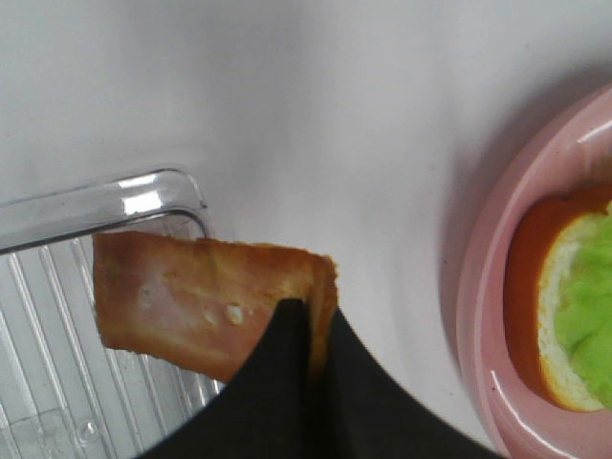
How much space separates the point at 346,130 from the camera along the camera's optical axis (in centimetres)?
19.6

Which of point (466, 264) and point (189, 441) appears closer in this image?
point (189, 441)

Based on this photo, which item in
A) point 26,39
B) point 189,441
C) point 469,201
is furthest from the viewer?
point 469,201

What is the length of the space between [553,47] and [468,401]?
0.548ft

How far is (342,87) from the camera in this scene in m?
0.192

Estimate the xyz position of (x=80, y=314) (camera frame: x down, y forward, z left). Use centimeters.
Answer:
(4.1, 18.4, 8.6)

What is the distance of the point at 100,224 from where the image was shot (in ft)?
0.588

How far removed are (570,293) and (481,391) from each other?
0.179ft

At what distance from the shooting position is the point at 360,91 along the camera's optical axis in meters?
0.194

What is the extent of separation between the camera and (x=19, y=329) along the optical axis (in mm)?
181

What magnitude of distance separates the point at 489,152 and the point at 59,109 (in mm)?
175

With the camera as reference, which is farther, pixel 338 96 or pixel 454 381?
pixel 454 381

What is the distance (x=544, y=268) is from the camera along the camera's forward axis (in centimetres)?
19.4

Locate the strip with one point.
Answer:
[196,304]

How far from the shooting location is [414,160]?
0.204 meters

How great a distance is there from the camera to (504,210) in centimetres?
18.5

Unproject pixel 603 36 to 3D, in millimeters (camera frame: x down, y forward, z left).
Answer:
(-77, 214, -135)

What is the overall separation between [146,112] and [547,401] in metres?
0.211
